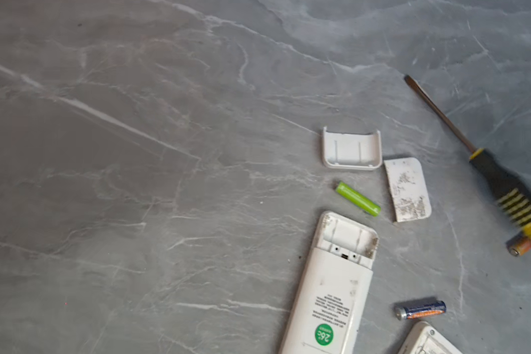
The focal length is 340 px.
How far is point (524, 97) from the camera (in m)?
0.37
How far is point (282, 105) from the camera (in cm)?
32.3
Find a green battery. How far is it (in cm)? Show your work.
Location: (358, 200)
Opposite edges: (335, 185), (379, 213)
Size in the image = sqrt((379 - 335)^2 + (213 - 185)^2) = 52 px
Actual size: about 4.5 cm
Depth = focal length * actual size / size in the image = 340 * 4.5 / 52 = 29.4 cm
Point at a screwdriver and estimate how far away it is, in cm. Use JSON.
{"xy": [501, 187], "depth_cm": 31.4}
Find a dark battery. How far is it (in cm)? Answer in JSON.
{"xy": [421, 308], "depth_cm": 28.6}
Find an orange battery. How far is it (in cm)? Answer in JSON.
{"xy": [521, 247], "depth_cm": 31.2}
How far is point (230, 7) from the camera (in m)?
0.34
